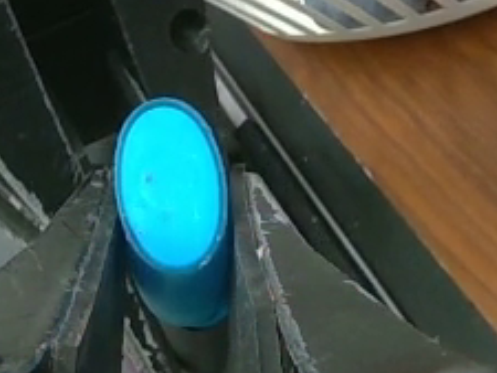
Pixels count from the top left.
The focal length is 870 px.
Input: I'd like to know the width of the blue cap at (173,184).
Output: 15 mm
